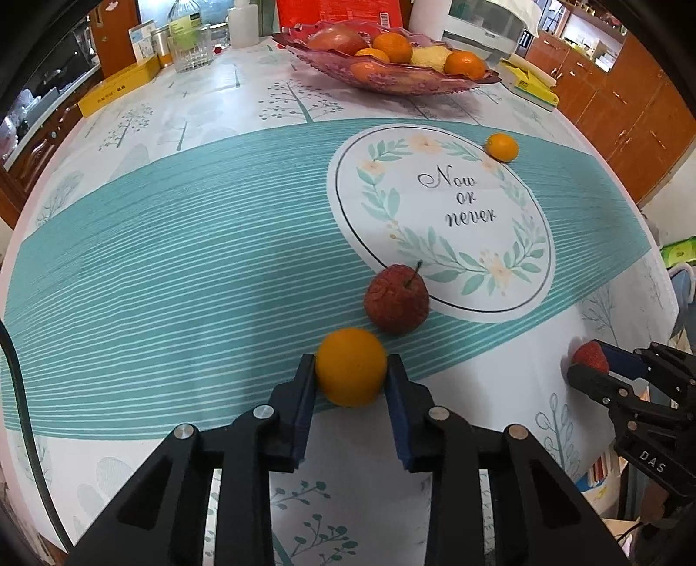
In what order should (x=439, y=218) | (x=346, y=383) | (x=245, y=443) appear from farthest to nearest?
(x=439, y=218) → (x=346, y=383) → (x=245, y=443)

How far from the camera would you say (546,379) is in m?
0.136

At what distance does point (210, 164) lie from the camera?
179 millimetres

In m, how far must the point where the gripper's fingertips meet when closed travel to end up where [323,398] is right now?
0.020

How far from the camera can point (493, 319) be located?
0.490ft

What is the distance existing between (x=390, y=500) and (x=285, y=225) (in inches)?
6.63

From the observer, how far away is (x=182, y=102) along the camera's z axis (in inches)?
8.99

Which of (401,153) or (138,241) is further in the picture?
(401,153)

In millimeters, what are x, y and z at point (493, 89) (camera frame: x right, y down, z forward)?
(280, -390, 337)

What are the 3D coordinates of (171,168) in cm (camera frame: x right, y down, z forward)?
(-15.2, -11.0, 17.7)

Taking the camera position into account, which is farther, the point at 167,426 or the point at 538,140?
the point at 538,140

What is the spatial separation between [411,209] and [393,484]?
0.170 metres

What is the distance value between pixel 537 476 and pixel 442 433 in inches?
1.30

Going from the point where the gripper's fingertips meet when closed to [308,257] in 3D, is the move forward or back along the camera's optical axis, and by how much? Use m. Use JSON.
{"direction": "forward", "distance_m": 0.022}

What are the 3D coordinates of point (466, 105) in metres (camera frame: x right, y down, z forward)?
(0.166, -0.263, 0.273)

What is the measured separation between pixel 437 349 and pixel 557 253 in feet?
0.517

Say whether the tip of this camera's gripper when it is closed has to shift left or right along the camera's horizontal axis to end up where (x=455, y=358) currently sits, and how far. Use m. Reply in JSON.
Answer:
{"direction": "right", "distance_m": 0.061}

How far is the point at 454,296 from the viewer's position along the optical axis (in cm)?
15.3

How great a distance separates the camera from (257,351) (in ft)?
0.424

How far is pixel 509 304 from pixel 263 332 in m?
0.154

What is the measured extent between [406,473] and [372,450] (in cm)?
2.3

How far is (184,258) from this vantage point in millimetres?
145

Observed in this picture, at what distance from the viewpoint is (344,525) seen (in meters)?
0.098

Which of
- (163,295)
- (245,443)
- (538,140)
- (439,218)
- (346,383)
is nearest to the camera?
(245,443)

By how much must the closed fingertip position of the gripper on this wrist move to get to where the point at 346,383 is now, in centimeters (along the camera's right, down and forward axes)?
(0.0, -0.1, -3.0)

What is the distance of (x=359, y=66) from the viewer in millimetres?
170

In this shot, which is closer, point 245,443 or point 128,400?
point 245,443
